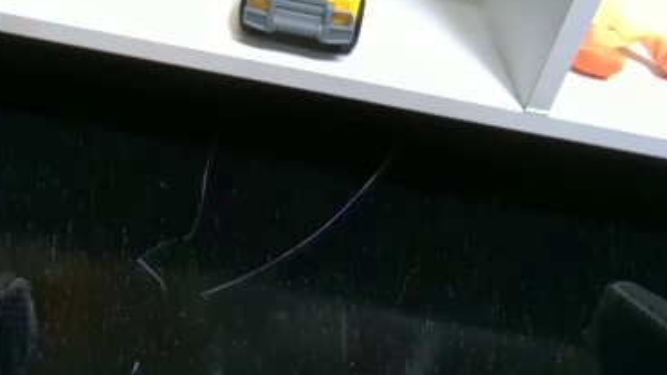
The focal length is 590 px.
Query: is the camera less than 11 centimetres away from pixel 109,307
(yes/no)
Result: no
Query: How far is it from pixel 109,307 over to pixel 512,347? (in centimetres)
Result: About 19.6 centimetres, straight-line.
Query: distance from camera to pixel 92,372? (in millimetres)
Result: Around 242 millimetres.
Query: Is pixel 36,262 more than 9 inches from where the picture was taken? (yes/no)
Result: yes
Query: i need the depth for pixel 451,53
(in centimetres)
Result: The depth is 33.9 centimetres.
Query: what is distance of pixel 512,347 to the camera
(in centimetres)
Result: The depth is 30.4 centimetres.
